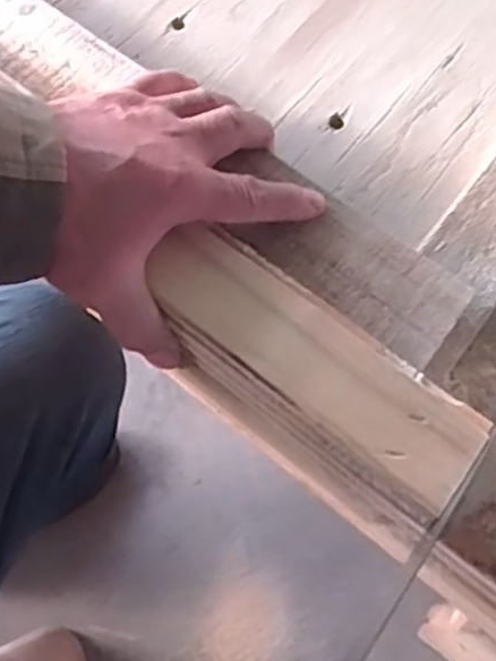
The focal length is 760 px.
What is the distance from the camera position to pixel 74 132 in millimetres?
345

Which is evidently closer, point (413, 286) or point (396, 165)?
point (413, 286)

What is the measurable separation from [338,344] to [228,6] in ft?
0.884

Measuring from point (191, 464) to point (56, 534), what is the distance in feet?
0.599

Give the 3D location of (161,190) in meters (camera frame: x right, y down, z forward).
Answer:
(-0.040, -0.065, 0.347)

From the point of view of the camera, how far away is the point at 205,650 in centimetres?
92.2

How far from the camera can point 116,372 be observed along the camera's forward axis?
22.44 inches

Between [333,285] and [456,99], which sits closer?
[333,285]

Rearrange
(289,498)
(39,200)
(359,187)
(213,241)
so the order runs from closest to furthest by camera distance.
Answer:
1. (39,200)
2. (213,241)
3. (359,187)
4. (289,498)

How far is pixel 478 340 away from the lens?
0.424 metres

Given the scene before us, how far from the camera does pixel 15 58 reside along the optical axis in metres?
0.438

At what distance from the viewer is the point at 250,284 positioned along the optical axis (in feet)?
1.237

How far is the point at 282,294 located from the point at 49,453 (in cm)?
23.4

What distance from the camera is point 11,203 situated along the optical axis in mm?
324

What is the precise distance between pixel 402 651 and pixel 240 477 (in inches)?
10.58

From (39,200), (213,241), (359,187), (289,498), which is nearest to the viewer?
(39,200)

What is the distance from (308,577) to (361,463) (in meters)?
0.640

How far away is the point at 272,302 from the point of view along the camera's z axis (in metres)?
0.374

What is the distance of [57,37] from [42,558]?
0.675 m

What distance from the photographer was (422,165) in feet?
1.532

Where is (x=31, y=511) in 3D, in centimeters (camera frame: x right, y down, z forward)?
(-14.6, 12.0, 52.6)

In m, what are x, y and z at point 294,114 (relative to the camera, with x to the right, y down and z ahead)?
(0.030, -0.137, 0.474)

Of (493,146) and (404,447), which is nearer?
(404,447)
